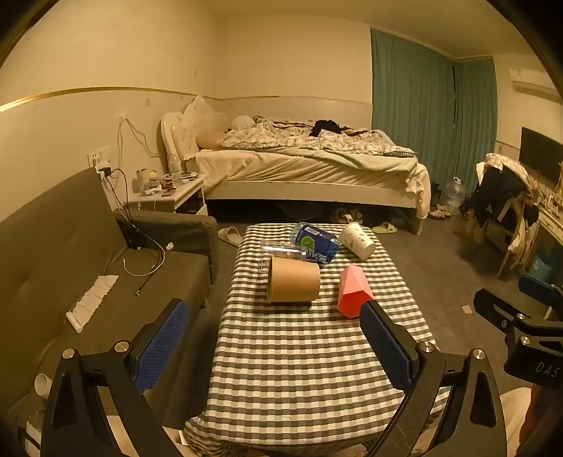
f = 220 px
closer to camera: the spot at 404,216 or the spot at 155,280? The spot at 155,280
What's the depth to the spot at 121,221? 0.87 metres
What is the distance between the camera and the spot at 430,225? 1.79 metres
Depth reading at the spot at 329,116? 2.50 metres
